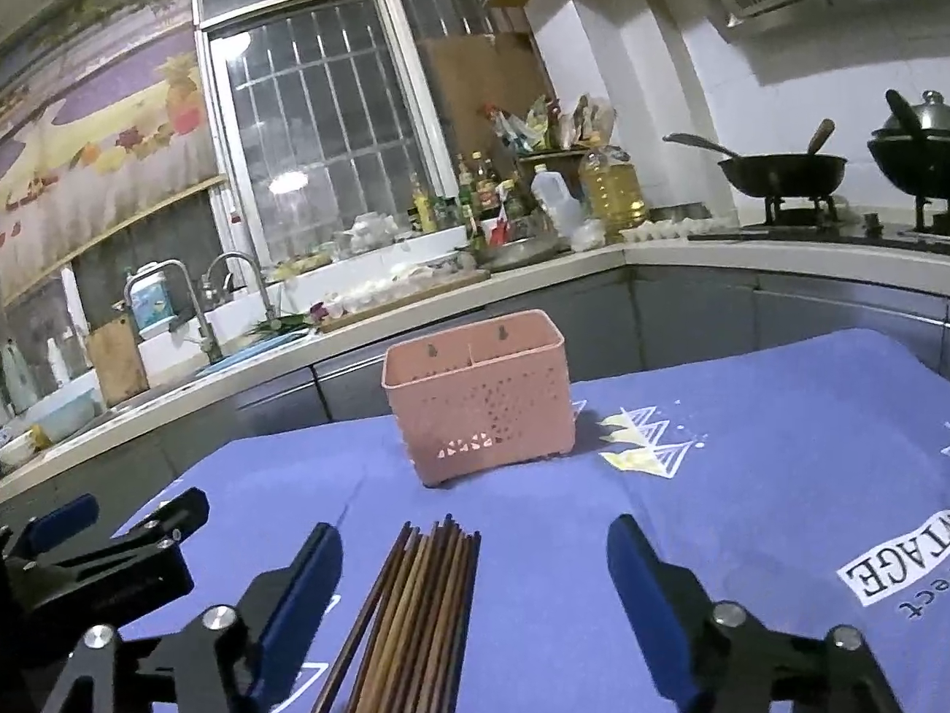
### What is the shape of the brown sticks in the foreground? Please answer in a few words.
Long, thin and straight.

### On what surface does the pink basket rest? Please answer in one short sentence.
The pink basket rests on a blue cloth with printed designs.

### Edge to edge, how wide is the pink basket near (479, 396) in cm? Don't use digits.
Sixteen centimetres

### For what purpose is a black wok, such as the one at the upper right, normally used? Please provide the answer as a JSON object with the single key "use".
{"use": "cooking food"}

